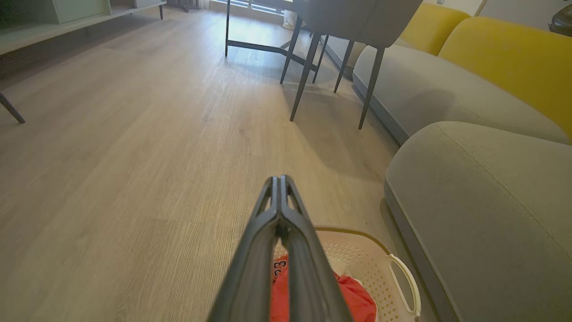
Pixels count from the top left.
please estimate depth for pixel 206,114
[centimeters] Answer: 101.1 cm
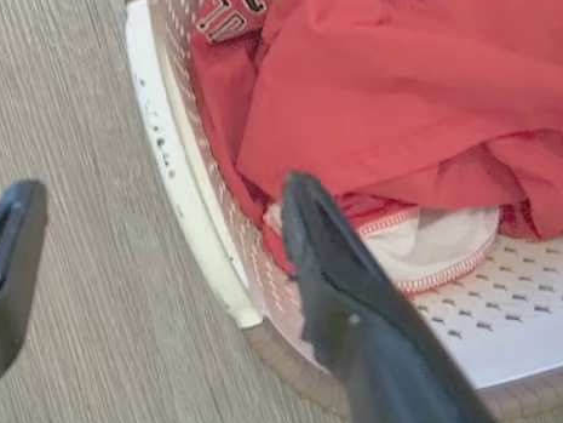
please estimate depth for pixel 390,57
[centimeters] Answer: 26.1 cm
